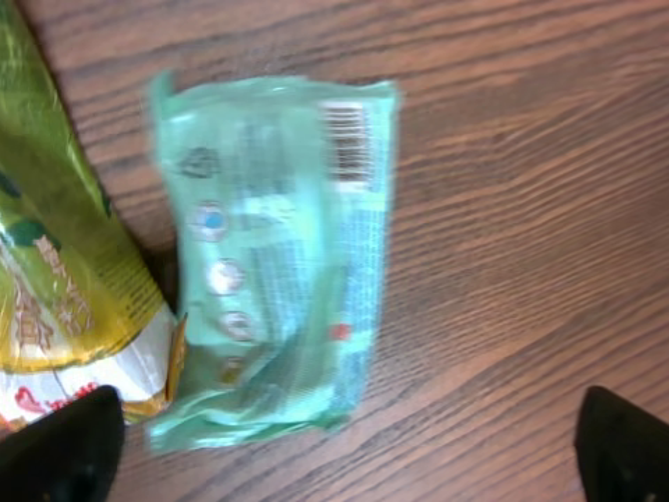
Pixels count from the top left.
**Find the depth of the point at (x=516, y=403). (in centimeters) Answer in a sentence.**
The camera is separated from the point at (x=516, y=403) by 21.0 centimetres.

**camera to the point at (x=556, y=329) distance pls
(in centimeters) Answer in a sentence.**
The distance from the camera to the point at (x=556, y=329) comes out to 20.5 centimetres.

**How far away does the point at (x=431, y=407) sit from the point where this was shot? (in centimeters) Tell me briefly.**
The point at (x=431, y=407) is at a depth of 20.1 centimetres.

**how far away is the point at (x=197, y=202) from the camera in this shot
(in centimeters) Tell me briefly.**
The point at (x=197, y=202) is at a depth of 13.8 centimetres.

**Who's closer to the camera, the point at (x=106, y=95) or the point at (x=566, y=296)? Answer in a sentence.**
Looking at the point at (x=106, y=95) and the point at (x=566, y=296), the camera sits closer to the point at (x=106, y=95).

